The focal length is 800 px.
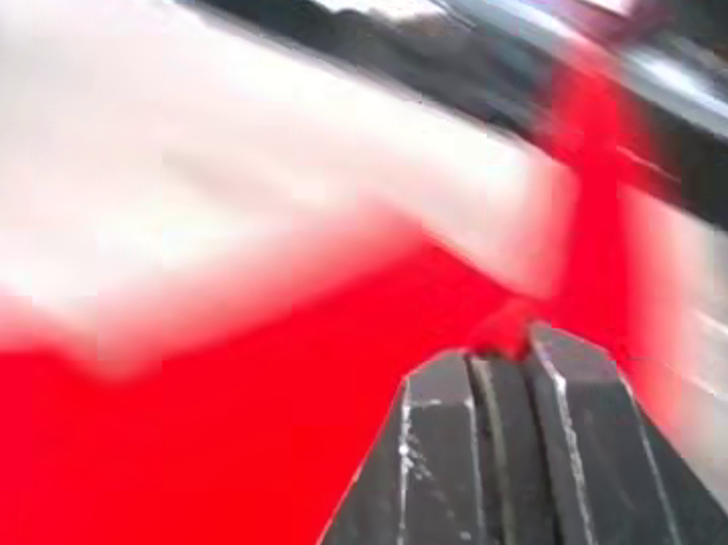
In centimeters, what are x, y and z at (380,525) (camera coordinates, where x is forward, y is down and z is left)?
(6.2, 2.0, -0.1)

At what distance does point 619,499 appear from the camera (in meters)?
0.062

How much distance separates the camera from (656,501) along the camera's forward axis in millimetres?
62

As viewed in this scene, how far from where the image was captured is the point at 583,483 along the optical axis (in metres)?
0.063

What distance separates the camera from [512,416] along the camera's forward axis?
7.3 cm

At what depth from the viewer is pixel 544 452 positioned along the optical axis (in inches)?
2.73

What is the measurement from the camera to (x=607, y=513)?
0.198ft

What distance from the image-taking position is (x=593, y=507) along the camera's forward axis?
61 millimetres

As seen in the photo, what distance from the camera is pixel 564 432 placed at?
0.068m

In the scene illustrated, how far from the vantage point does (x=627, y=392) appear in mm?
72
